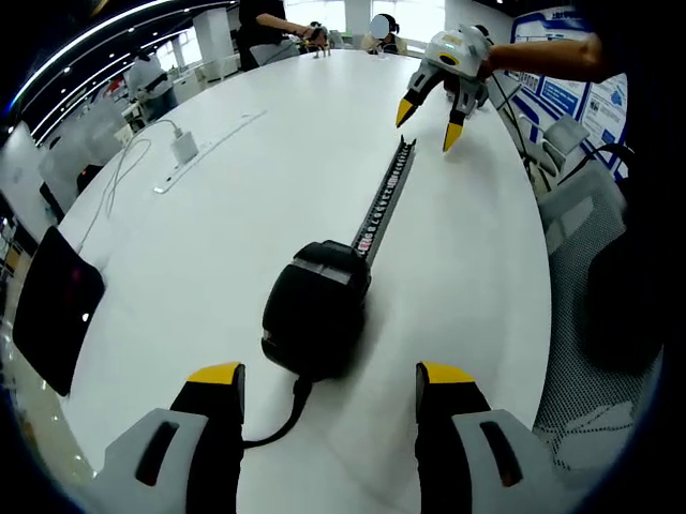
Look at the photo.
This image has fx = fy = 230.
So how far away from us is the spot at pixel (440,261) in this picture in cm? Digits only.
21.8
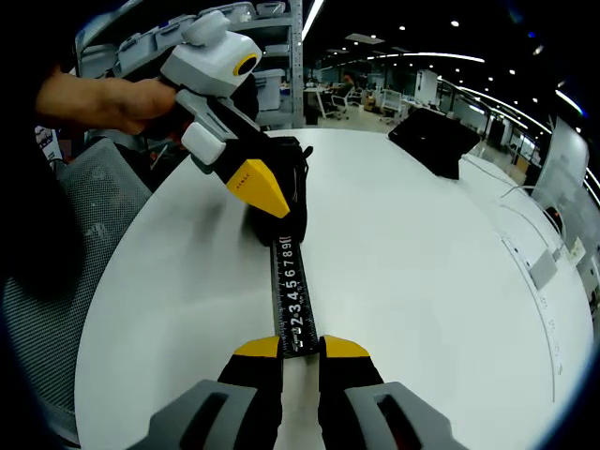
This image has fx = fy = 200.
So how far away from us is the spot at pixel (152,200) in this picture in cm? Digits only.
26.6
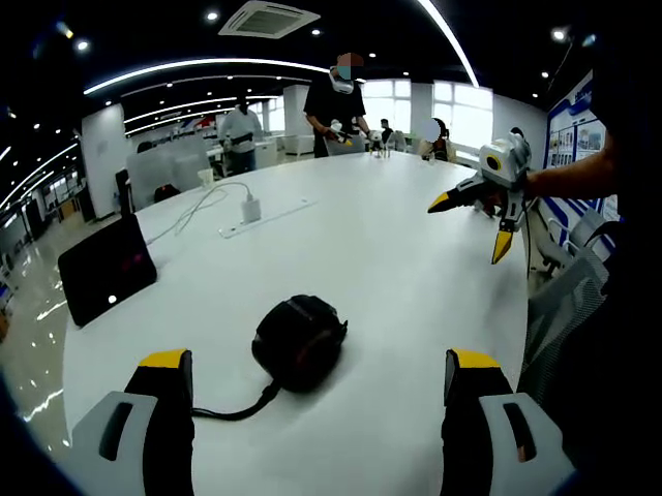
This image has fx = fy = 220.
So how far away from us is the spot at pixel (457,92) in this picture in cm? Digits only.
341.7
